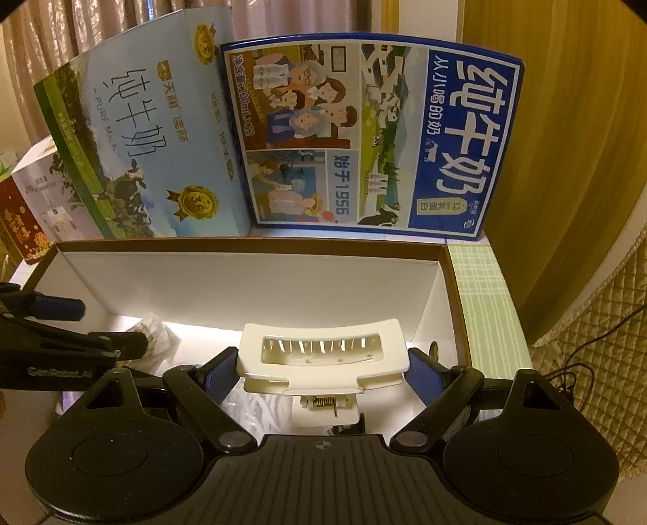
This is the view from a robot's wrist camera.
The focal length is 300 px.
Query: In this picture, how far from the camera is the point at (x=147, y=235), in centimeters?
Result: Around 33.0 centimeters.
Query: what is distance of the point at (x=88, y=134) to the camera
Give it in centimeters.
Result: Looks like 21.5 centimeters.
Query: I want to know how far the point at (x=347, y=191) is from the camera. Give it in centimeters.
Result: Approximately 31.9 centimeters.
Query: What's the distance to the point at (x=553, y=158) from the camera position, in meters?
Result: About 0.340 meters from the camera.
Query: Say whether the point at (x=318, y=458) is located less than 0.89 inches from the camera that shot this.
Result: No.
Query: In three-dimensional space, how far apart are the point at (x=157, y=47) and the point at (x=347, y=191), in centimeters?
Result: About 24.4 centimeters apart.
